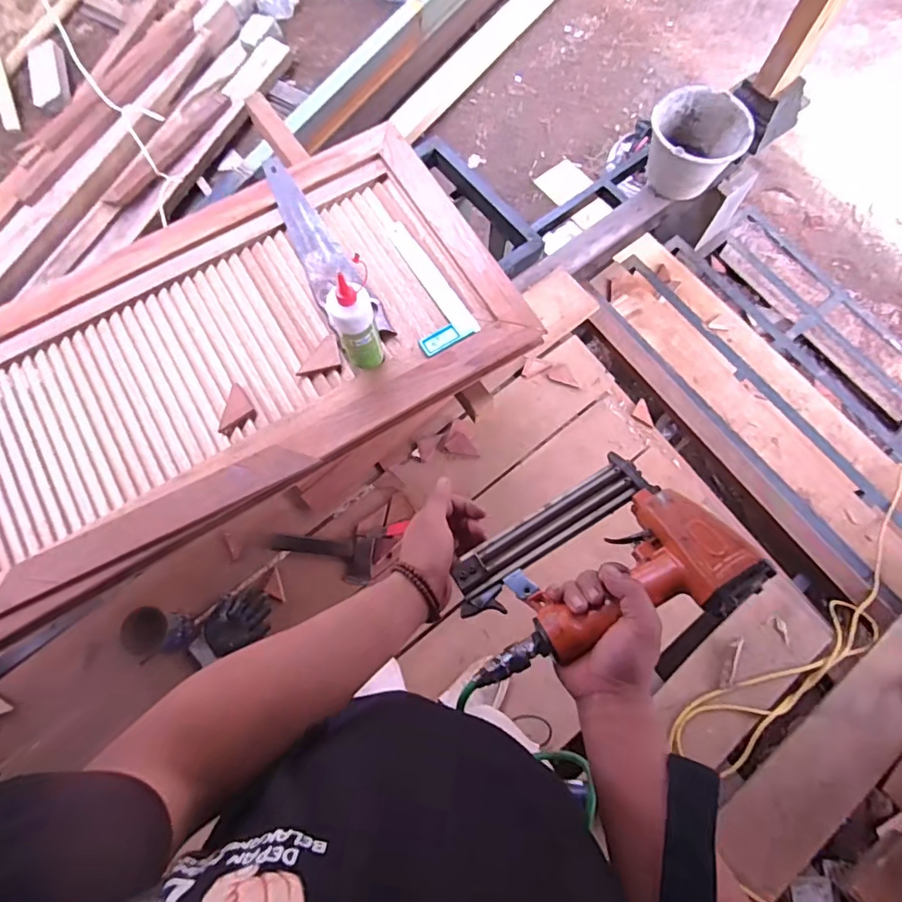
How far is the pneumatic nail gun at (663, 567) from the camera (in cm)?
46.3
